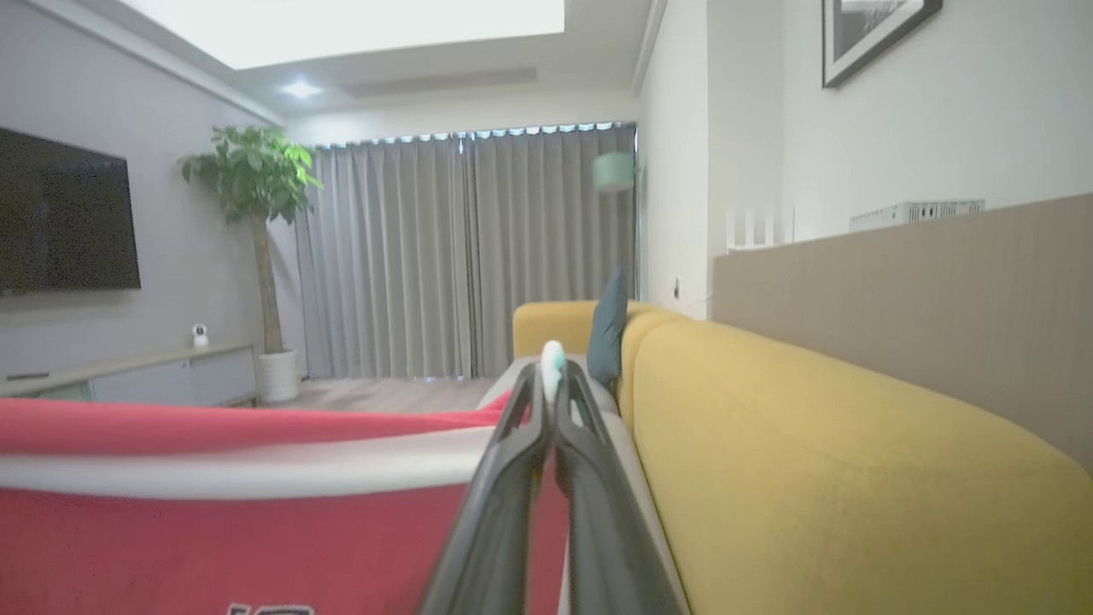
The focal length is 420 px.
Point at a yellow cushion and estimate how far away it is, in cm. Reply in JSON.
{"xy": [859, 498], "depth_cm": 35.4}
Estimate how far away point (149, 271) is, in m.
2.36
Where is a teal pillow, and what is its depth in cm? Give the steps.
Location: (609, 317)
Edges: (602, 384), (612, 276)
Size in pixels = √((612 - 602)² + (384 - 276)²) = 108 px
Physical size ≈ 45.7 cm
Distance = focal length × physical size / size in pixels = 420 × 45.7 / 108 = 177.7 cm
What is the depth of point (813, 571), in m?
0.36
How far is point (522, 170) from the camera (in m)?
3.52
